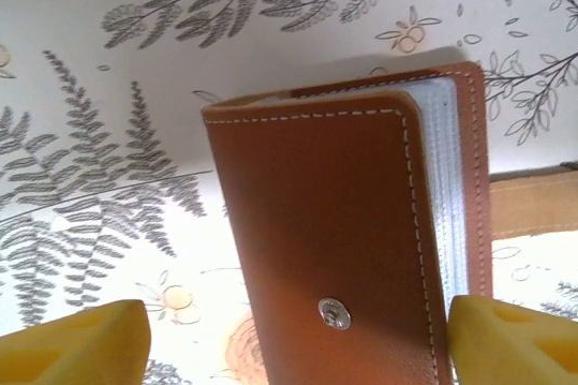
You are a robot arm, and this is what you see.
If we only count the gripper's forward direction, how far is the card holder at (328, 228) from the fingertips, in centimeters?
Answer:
1.6
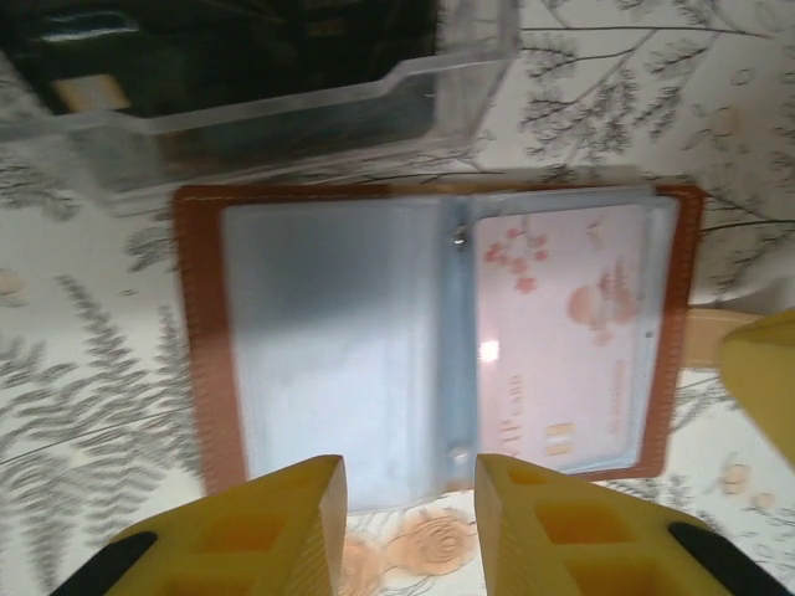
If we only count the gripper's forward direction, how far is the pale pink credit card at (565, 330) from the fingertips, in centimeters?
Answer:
6.0
